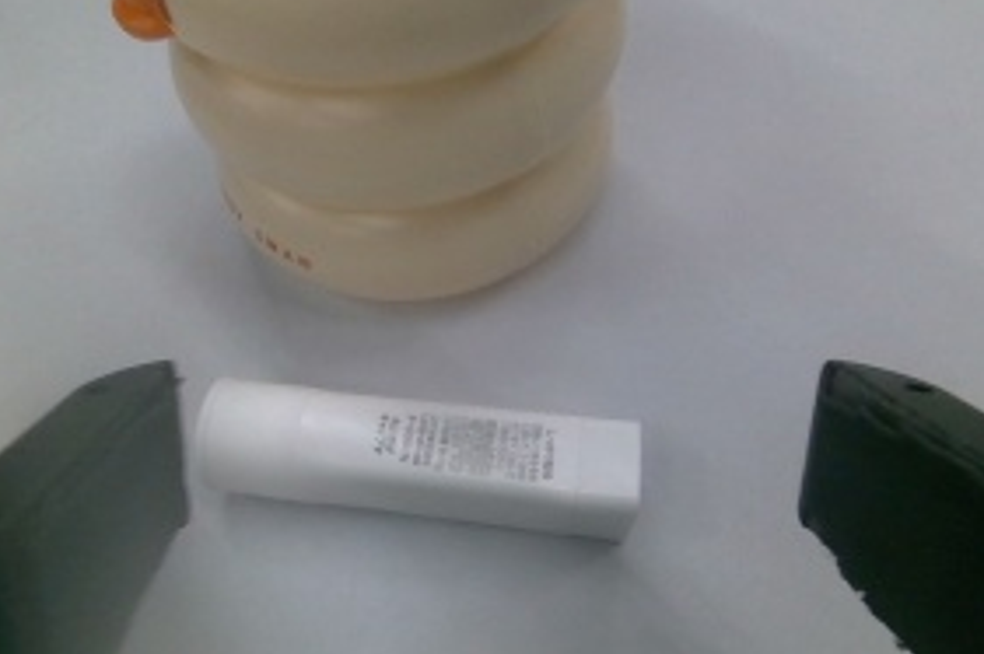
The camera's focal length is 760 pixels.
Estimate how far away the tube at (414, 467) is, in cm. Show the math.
Actual span ≈ 2.2 cm
Edge pixels: (410, 512), (422, 404)
Span in the image = sqrt((422 - 410)^2 + (512 - 404)^2) = 109 px
Depth = focal length * actual span / span in the image = 760 * 2.2 / 109 = 15.3 cm
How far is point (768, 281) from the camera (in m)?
0.185
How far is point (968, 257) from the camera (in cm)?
18.3
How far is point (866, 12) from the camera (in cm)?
23.4
